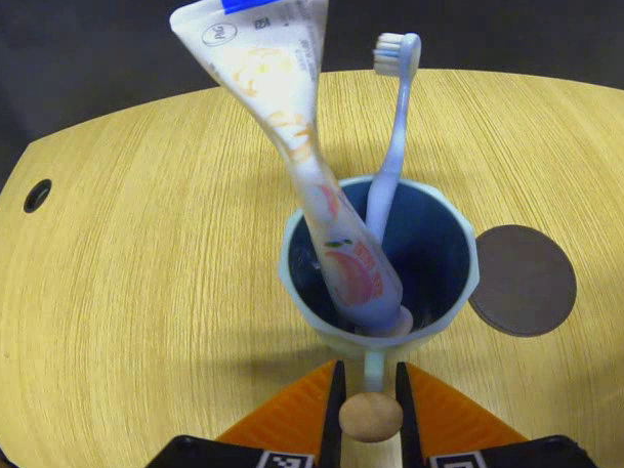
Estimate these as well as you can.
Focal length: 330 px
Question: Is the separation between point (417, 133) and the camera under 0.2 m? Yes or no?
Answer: No

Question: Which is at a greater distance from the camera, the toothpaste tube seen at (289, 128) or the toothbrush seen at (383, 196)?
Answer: The toothbrush

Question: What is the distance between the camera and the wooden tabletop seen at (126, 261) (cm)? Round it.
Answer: 28 cm

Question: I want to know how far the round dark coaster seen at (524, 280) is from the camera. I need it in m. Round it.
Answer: 0.22 m

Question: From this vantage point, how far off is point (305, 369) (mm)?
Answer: 215 mm

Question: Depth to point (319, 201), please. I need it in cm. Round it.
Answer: 10 cm

